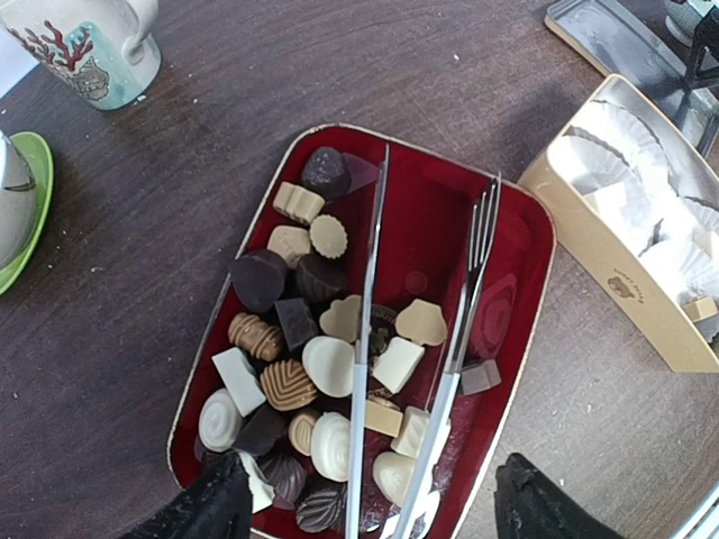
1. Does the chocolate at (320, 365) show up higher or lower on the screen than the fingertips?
higher
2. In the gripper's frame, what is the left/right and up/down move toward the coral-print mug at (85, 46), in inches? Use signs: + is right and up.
[-7.6, +6.3]
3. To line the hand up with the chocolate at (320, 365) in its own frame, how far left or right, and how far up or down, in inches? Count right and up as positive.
[-1.0, -1.0]
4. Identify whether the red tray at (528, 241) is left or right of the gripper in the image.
right
